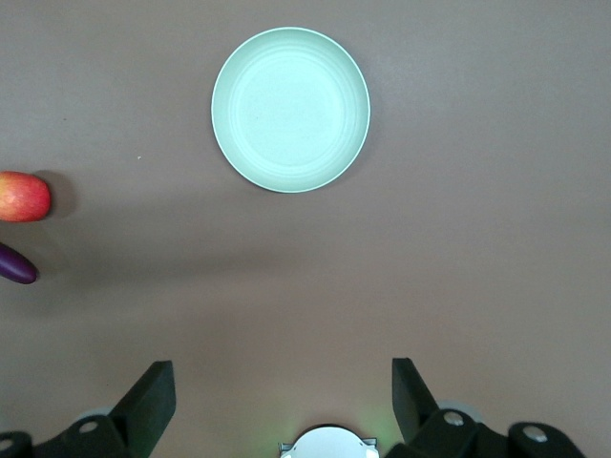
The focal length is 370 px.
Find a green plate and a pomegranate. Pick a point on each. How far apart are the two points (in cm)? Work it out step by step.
Green plate: pixel (290, 110), depth ~ 54.0 cm
Pomegranate: pixel (21, 197), depth ~ 51.6 cm
Difference across the image ~ 40.0 cm
Depth difference = 54.0 - 51.6 = 2.4 cm
Straight-line distance = sqrt(difference across the image**2 + depth difference**2) = sqrt(40.0**2 + 2.4**2) = 40.1 cm
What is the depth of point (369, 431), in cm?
69.2
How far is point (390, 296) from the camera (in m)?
0.62
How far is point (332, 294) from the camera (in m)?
0.62
